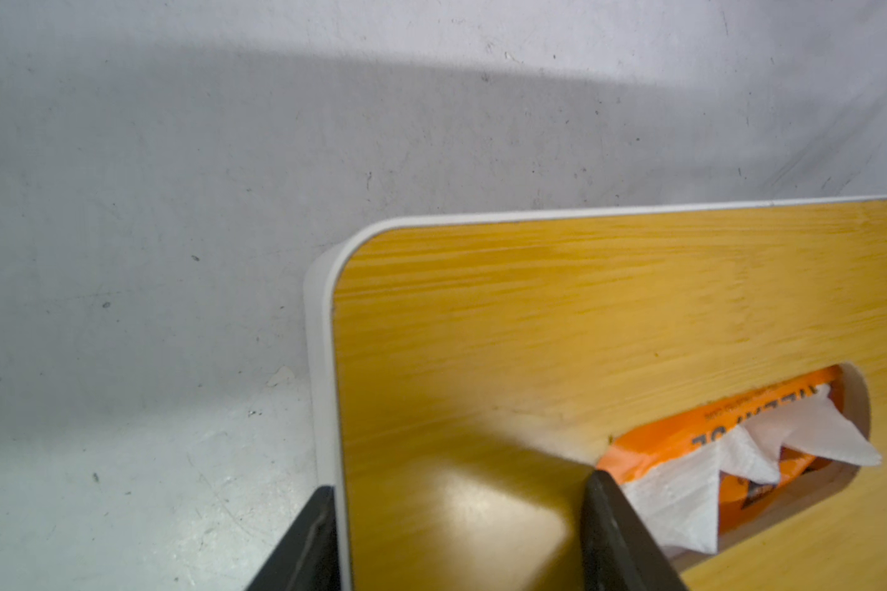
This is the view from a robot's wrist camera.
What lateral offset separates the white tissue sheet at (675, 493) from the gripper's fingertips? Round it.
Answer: I'd say 0.06 m right.
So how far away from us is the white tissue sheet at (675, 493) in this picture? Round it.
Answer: I'd estimate 0.10 m.
